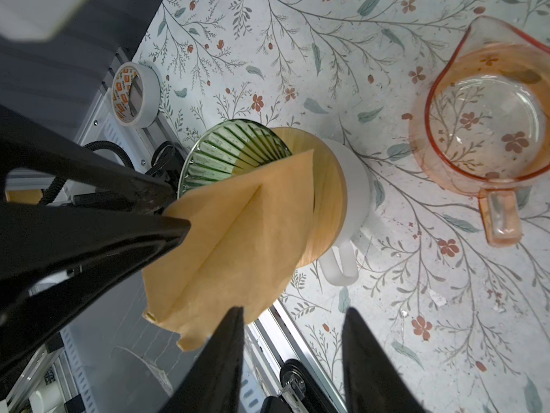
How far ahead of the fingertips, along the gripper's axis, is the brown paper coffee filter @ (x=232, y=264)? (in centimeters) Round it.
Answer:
Counting only the direction the gripper points, the brown paper coffee filter @ (x=232, y=264) is ahead of the jaw tips by 4 cm.
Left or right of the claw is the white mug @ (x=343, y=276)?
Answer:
The side of the gripper that the white mug @ (x=343, y=276) is on is the right.
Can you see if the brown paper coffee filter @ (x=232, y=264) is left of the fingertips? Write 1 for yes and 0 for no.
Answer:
1
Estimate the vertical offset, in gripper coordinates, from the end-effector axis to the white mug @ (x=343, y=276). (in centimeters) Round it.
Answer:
The up/down move of the end effector in its own frame that lines it up with the white mug @ (x=343, y=276) is 9 cm down.
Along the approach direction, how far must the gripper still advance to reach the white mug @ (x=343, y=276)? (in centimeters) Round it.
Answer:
The white mug @ (x=343, y=276) lies ahead of the gripper tips, along the gripper axis, by 10 cm.
